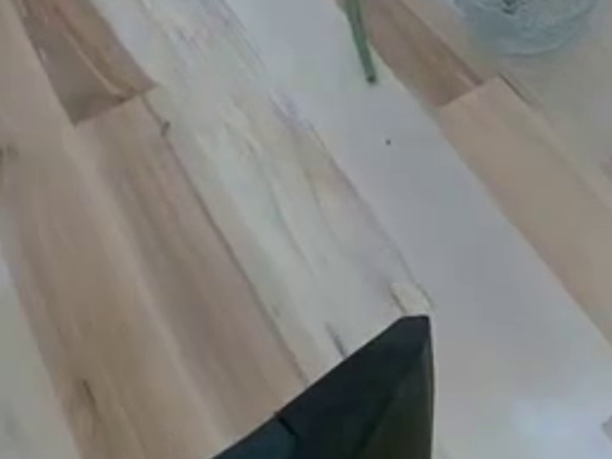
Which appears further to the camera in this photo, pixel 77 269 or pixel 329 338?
pixel 77 269

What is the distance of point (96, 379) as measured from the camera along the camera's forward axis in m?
0.307

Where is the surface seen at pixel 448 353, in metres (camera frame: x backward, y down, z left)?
(-0.278, 0.045, -0.052)

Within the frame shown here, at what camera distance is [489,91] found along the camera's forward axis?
1.097ft

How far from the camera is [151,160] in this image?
0.355 metres

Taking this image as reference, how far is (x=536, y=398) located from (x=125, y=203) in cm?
18.7

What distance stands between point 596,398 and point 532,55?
16.2 centimetres

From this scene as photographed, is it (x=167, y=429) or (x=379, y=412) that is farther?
(x=167, y=429)

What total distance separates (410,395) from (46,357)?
25.6cm

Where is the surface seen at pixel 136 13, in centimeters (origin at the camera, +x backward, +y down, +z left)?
(-40.6, -10.6, 7.9)

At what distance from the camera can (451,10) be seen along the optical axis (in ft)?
1.192

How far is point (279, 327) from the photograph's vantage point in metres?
0.300

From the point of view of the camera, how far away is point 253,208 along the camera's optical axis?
0.330 m

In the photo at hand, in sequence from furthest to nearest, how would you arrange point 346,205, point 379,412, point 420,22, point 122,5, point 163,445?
point 122,5
point 420,22
point 346,205
point 163,445
point 379,412

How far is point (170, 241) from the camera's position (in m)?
0.331

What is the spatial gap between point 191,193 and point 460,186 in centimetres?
11.2

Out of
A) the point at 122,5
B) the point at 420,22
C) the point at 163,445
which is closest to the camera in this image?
the point at 163,445

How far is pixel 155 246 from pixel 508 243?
0.462 ft

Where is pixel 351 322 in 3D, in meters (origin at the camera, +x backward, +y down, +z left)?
(-0.294, 0.035, -0.018)

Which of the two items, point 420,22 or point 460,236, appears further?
point 420,22

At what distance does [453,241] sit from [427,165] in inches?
1.52

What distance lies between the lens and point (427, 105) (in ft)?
1.106

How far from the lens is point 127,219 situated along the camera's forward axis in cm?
34.1
